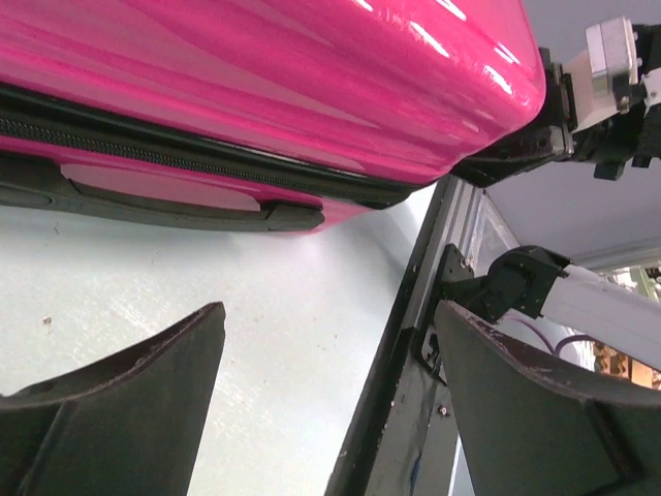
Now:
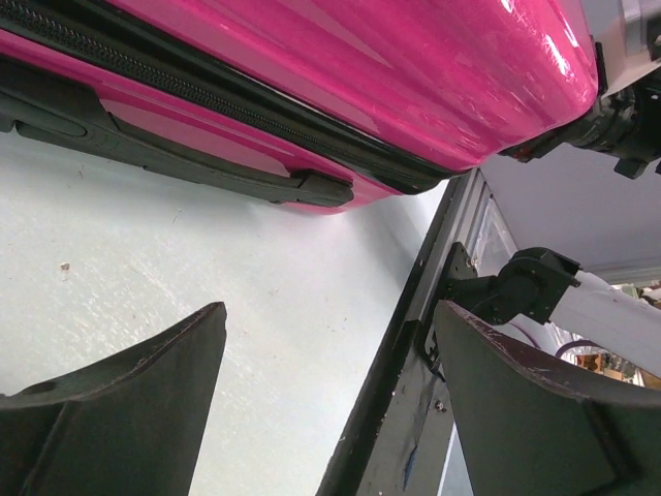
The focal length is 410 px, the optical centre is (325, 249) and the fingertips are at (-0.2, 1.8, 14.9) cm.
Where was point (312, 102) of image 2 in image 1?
[264, 147]
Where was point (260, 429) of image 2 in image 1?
[255, 454]
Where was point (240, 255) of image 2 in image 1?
[221, 287]
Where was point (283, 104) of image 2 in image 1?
[237, 153]
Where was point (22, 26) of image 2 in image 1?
out of view
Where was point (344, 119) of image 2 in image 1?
[298, 156]
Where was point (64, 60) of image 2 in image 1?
[18, 142]
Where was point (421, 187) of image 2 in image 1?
[390, 202]
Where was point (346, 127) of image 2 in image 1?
[301, 163]
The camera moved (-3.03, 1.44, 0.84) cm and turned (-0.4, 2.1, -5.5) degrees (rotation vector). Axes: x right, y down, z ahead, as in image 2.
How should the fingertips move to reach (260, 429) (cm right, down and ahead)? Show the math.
Same point in image 1: (255, 454)
Lens distortion: small
Corrected for the turn = (255, 454) rotated by (0.4, -2.1, 5.5) degrees = (220, 444)
Parallax in x = 220 - 260 = -40 px
Pixels from centre = 220 - 325 = -105 px
Depth = (focal length · move right - pixels from centre · move ahead) / parallax = (410 · (-3.03) - (-105) · 0.84) / (-40) = (-1242.3 - (-88.2)) / (-40) = -1154.1 / (-40) = 28.9 cm
Right of the camera = (x - centre x) · depth / focal length = (260 - 325) · 28.9 / 410 = -4.6 cm
Down from the camera = (y - centre y) · depth / focal length = (429 - 249) · 28.9 / 410 = 12.7 cm
Offset = (right, down, depth) - fingertips = (-4.6, 12.7, 28.9) - (-0.2, 1.8, 14.9) = (-4.4, 10.9, 14.0) cm
Between the fingers? no
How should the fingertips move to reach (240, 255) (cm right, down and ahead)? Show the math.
Same point in image 1: (221, 287)
Lens distortion: small
Corrected for the turn = (221, 287) rotated by (0.4, -2.1, 5.5) degrees = (202, 274)
Parallax in x = 202 - 240 = -38 px
Pixels from centre = 202 - 325 = -123 px
Depth = (focal length · move right - pixels from centre · move ahead) / parallax = (410 · (-3.03) - (-123) · 0.84) / (-38) = (-1242.3 - (-103.32)) / (-38) = -1138.98 / (-38) = 30.0 cm
Right of the camera = (x - centre x) · depth / focal length = (240 - 325) · 30.0 / 410 = -6.2 cm
Down from the camera = (y - centre y) · depth / focal length = (255 - 249) · 30.0 / 410 = 0.4 cm
Offset = (right, down, depth) - fingertips = (-6.2, 0.4, 30.0) - (-0.2, 1.8, 14.9) = (-6.0, -1.4, 15.1) cm
Between the fingers? no
